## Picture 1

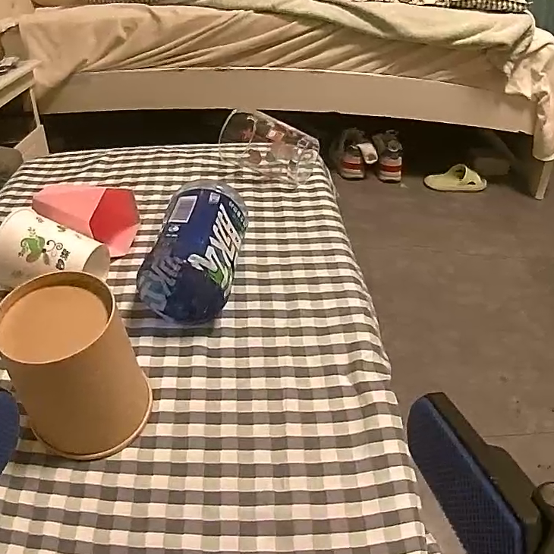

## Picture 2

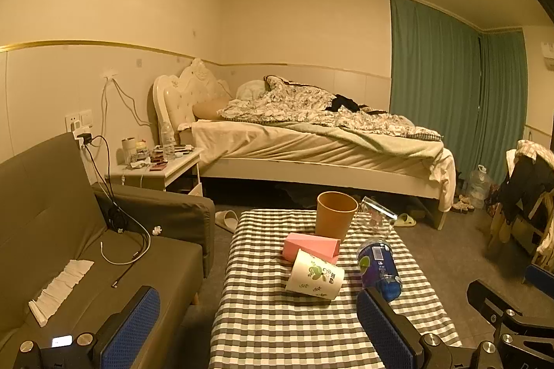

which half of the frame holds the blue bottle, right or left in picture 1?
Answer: left
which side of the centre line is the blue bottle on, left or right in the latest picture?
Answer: right
